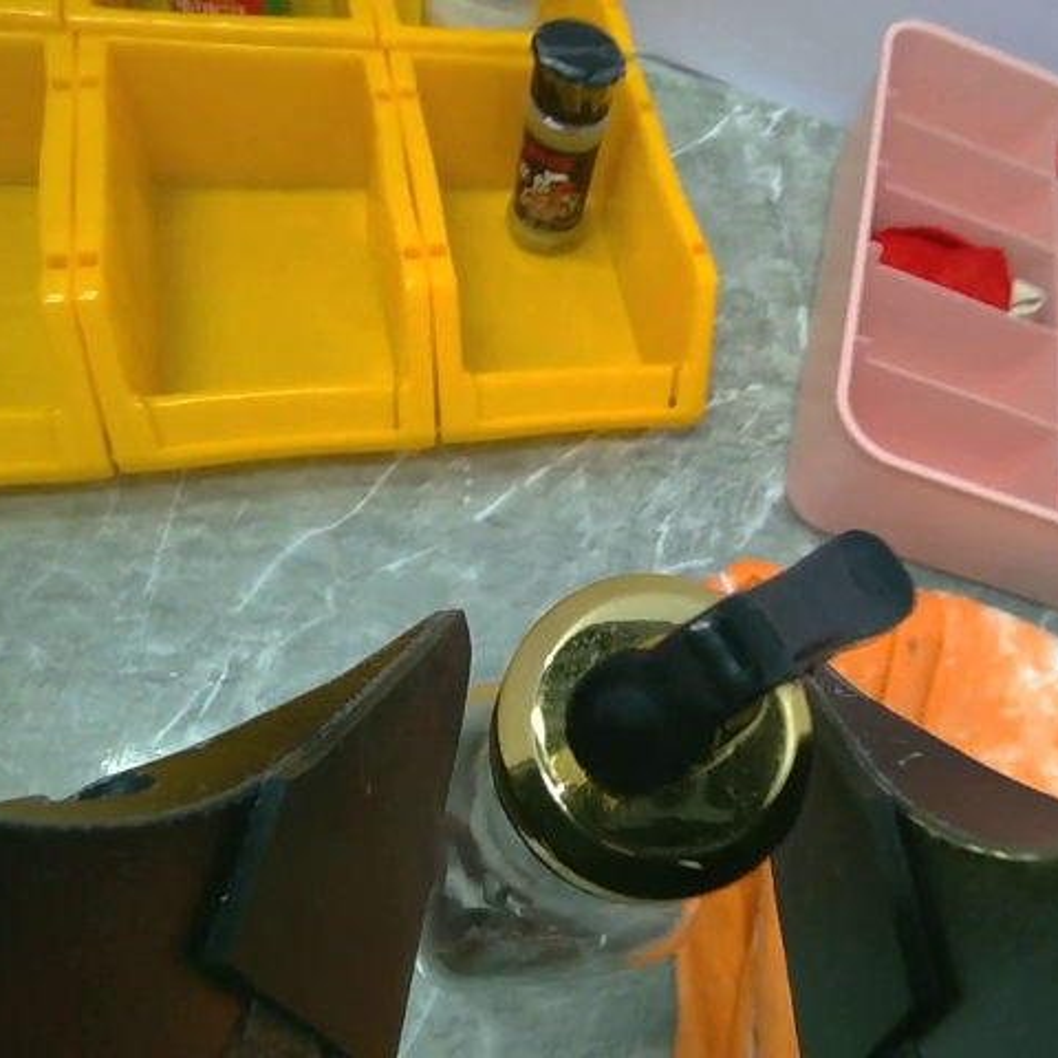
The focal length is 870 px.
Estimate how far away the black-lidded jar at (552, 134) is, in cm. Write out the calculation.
Physical span ≈ 3.5 cm
Opposite edges: (524, 131), (601, 141)
Span in pixels = √((601 − 524)² + (141 − 131)²) = 78 px
Depth = focal length × physical span ÷ span in pixels = 870 × 3.5 ÷ 78 = 39.0 cm
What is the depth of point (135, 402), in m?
0.313
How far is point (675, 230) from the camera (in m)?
0.382
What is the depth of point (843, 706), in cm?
10.2
